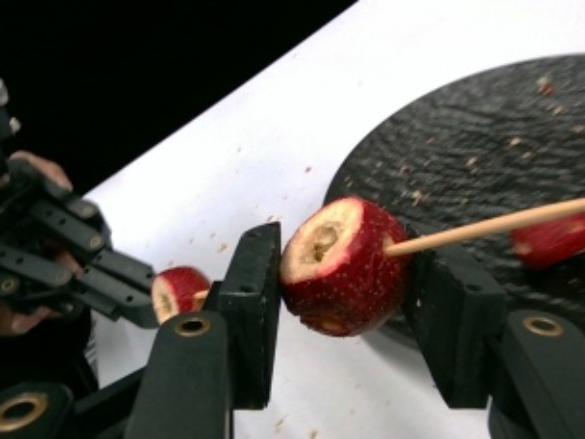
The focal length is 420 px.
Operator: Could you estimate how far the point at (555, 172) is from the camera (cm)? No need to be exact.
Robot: 21
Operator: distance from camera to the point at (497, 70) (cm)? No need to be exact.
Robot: 27
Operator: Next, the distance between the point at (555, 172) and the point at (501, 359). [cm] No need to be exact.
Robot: 18
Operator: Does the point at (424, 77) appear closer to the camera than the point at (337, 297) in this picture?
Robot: No
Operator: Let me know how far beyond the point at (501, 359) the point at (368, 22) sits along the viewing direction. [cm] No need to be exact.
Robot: 43
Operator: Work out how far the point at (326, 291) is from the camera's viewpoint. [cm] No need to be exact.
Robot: 8
